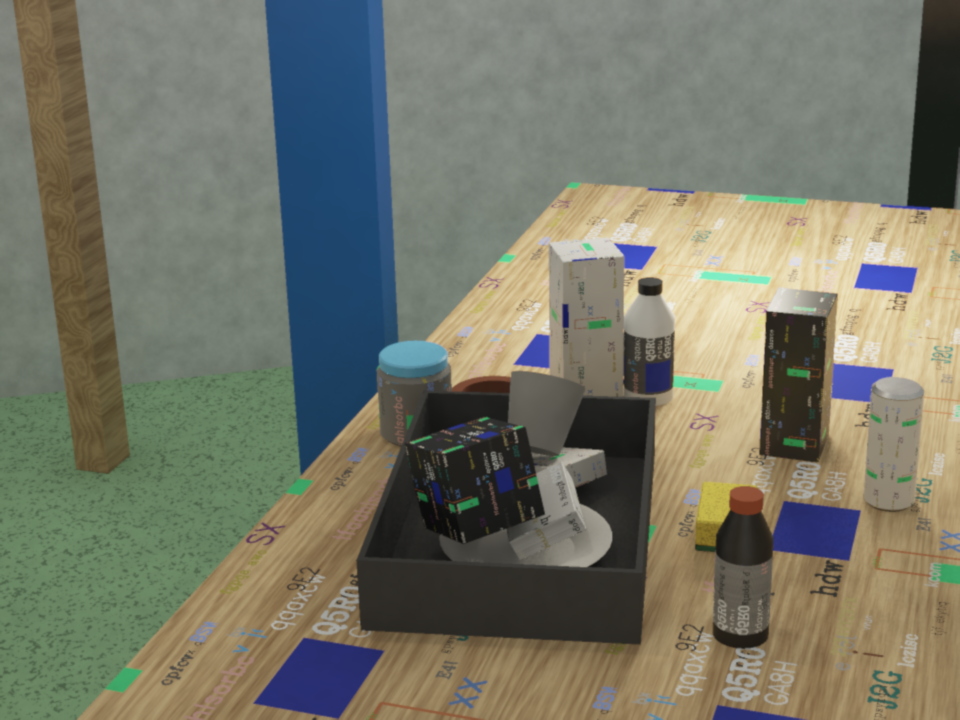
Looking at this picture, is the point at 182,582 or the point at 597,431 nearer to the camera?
the point at 597,431

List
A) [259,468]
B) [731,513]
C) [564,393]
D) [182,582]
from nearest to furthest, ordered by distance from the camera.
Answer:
[731,513] < [564,393] < [182,582] < [259,468]

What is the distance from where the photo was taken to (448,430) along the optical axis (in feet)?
5.345

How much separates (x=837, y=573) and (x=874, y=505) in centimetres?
14.2

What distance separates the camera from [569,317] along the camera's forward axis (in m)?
1.926

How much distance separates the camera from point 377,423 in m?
1.942

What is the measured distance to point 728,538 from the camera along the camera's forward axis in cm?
145.1

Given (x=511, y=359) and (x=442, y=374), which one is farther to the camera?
(x=511, y=359)

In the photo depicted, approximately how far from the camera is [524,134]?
429.8cm

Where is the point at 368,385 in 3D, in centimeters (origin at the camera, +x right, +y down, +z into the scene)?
(-20.5, 4.7, 301.7)

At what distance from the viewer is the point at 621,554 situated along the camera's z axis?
1.638 meters

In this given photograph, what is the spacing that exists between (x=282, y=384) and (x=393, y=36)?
94.1 centimetres

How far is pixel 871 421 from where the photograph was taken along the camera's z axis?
1.690 m

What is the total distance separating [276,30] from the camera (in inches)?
110.34

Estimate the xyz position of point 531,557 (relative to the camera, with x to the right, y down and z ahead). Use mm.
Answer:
(51, 196, 1629)

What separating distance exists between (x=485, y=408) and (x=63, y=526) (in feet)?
6.612

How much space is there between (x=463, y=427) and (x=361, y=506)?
7.43 inches
